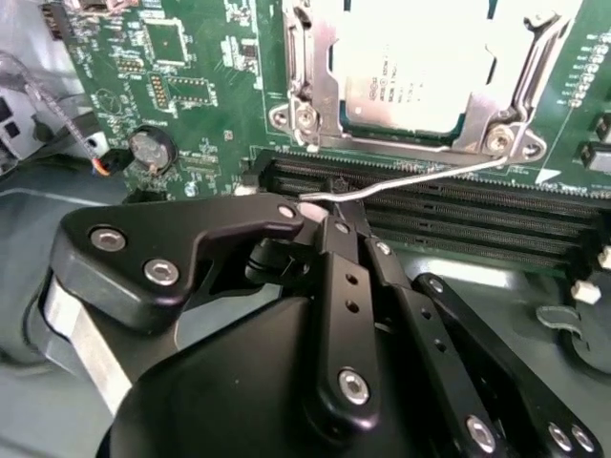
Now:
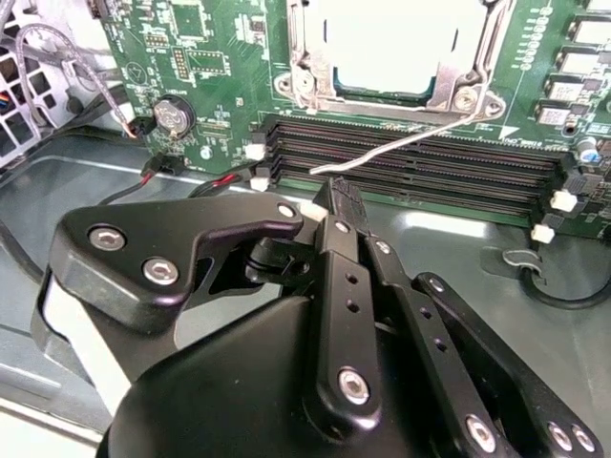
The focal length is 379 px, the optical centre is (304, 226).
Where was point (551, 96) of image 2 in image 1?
[607, 139]
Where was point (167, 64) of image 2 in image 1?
[143, 92]
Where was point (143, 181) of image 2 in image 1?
hidden
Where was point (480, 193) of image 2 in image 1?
[510, 242]
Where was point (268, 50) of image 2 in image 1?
[261, 78]
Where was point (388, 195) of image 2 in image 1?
[401, 240]
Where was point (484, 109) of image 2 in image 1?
[520, 150]
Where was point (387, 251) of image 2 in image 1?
on the gripper
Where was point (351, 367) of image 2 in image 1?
on the gripper
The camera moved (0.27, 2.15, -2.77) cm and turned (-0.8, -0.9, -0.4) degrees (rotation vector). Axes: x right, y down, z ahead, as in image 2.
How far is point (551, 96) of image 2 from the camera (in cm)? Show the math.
Match in image 1: (607, 139)
Lens distortion: small
Without the rotation = (607, 139) rotated by (0.8, 0.9, 0.4) degrees = (619, 134)
Shift in x = 619 - 551 = 68 px
Pixels from centre = 619 - 304 = 315 px
Depth = (focal length * move right - pixels from centre * move ahead) / shift = (379 * 0.27 - 315 * (-2.77)) / 68 = (102.33 - (-872.55)) / 68 = 974.88 / 68 = 14.3 cm
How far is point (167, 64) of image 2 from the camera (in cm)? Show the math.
Match in image 1: (143, 92)
Lens distortion: small
Without the rotation = (143, 92) rotated by (0.8, 0.9, 0.4) degrees = (150, 86)
Shift in y = 86 - 64 = 22 px
Pixels from centre = 86 - 226 = -140 px
Depth = (focal length * move down - pixels from centre * move ahead) / shift = (379 * 2.15 - (-140) * (-2.77)) / 22 = (814.85 - 387.8) / 22 = 427.05 / 22 = 19.4 cm
